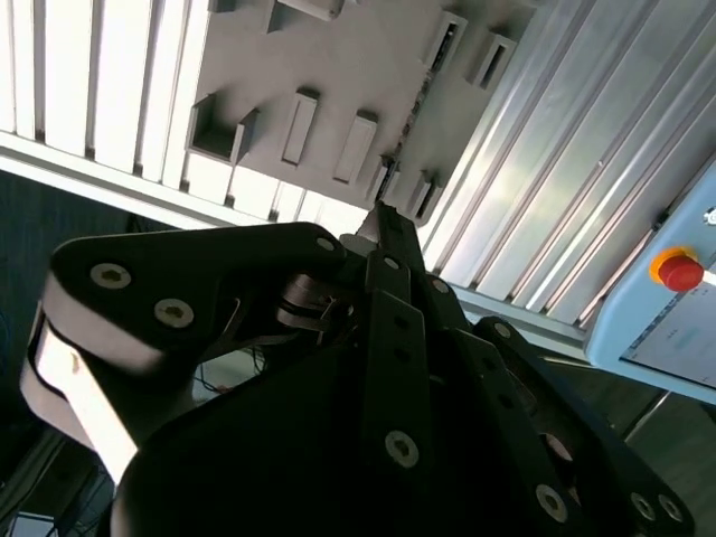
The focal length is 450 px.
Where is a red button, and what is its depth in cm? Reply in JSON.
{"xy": [679, 273], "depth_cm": 35.1}
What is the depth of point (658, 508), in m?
0.09
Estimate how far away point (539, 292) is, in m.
0.43
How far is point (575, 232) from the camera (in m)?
0.39
